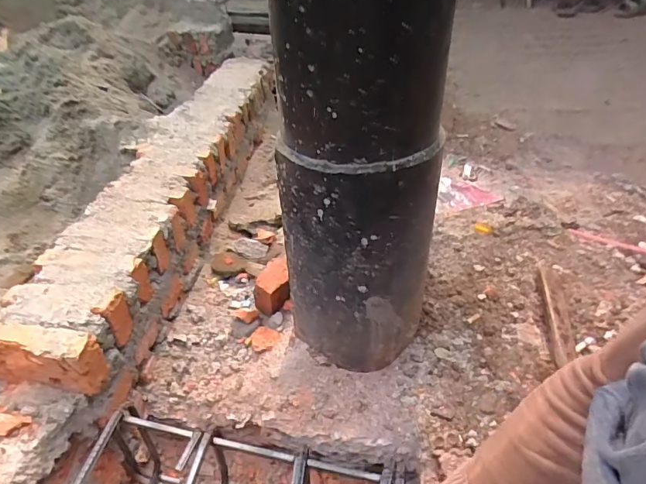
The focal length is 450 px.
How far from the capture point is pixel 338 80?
1.389 ft

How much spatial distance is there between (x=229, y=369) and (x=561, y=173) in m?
0.947

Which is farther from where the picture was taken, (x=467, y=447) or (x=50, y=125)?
(x=50, y=125)

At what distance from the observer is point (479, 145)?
1234 millimetres

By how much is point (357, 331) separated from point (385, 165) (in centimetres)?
25.1

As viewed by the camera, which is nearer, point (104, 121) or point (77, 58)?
point (104, 121)

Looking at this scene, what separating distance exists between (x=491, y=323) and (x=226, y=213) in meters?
0.593

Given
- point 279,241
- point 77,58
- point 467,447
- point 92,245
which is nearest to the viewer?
point 467,447

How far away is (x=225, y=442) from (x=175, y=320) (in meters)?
0.317

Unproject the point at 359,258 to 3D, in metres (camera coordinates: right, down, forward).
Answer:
(0.043, 0.019, 0.542)

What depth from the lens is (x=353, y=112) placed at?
44.0 centimetres

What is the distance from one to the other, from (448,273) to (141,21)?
1.481 metres

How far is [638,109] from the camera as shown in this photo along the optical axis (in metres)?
1.447

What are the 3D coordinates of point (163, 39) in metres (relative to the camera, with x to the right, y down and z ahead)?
(-0.586, -0.743, 1.635)

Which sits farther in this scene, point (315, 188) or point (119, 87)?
point (119, 87)

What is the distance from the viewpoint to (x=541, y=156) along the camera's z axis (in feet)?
4.094

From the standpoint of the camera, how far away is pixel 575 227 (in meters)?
0.942

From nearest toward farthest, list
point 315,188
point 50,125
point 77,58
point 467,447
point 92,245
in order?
point 315,188 → point 467,447 → point 92,245 → point 50,125 → point 77,58

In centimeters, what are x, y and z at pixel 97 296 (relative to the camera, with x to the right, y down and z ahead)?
(-30.1, 7.2, 59.3)

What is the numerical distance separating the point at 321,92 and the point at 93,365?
0.424 meters

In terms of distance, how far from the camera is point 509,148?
1.253 meters

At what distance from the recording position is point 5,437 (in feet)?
1.685

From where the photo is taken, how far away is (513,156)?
3.941 ft
